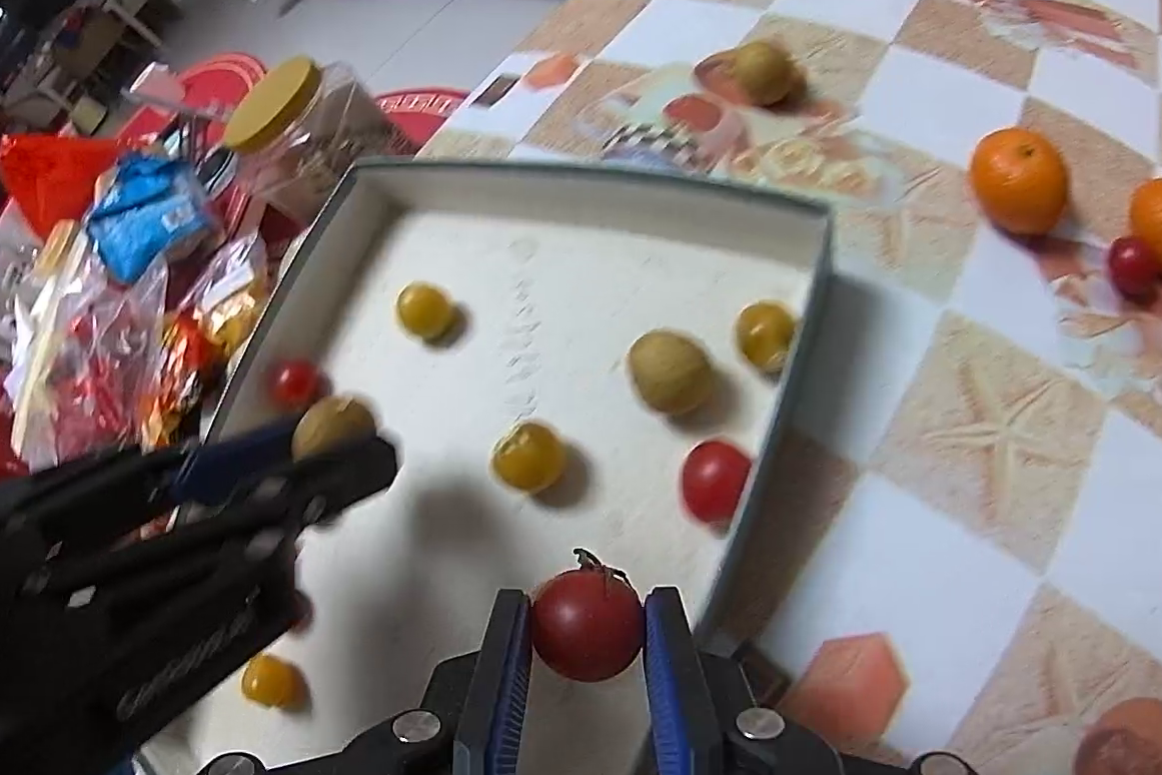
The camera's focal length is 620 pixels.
Prompt: Work out which of the dark red tomato at (718,469) and the white tray at (561,260) is closer to the camera.
Response: The dark red tomato is nearer the lens.

Prompt: Planning a pinch grasp on the dark red tomato at (718,469): how wide is it in centimeters?
Response: It's about 1.8 centimetres across.

